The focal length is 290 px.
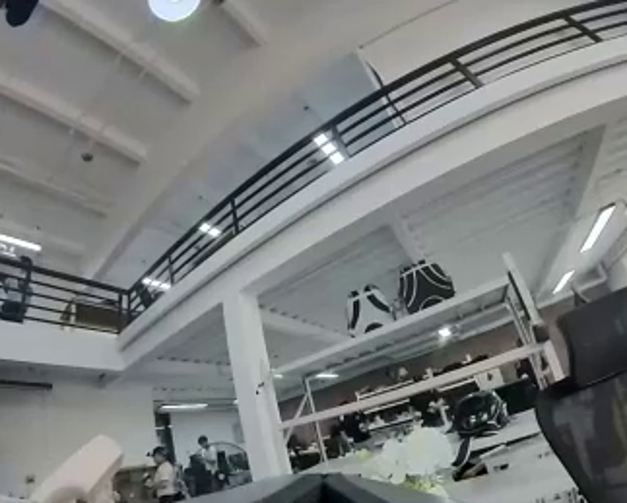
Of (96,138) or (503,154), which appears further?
(96,138)

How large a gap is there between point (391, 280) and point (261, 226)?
1.808m

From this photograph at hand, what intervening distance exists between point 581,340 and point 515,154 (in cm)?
175.1

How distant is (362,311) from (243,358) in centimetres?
103.8

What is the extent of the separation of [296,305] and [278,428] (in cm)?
179.2

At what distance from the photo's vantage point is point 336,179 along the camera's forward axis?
2.209 m

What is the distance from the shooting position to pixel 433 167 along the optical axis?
74.75 inches

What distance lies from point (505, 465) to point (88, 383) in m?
5.693

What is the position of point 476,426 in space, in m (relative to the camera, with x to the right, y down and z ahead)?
(0.918, 0.930, 1.283)

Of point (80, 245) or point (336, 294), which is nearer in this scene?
point (336, 294)

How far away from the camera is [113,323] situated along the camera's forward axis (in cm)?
386.6

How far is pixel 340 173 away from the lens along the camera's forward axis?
2.206 meters

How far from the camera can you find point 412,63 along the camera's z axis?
291.7 cm

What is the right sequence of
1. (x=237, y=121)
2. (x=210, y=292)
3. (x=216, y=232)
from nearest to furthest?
(x=210, y=292) → (x=216, y=232) → (x=237, y=121)

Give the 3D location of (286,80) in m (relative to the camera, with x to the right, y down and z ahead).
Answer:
(-0.355, -2.210, 3.714)

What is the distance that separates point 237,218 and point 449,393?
4.999 meters

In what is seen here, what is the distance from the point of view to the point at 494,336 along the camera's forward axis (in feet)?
15.671

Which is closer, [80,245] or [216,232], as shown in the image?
[216,232]

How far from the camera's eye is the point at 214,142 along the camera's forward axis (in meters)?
4.214

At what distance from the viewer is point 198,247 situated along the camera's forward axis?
378.5 centimetres

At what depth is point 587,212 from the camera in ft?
8.527

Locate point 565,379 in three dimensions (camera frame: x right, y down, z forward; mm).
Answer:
(525, 234, 442)

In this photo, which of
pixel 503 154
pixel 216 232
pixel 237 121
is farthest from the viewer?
pixel 237 121
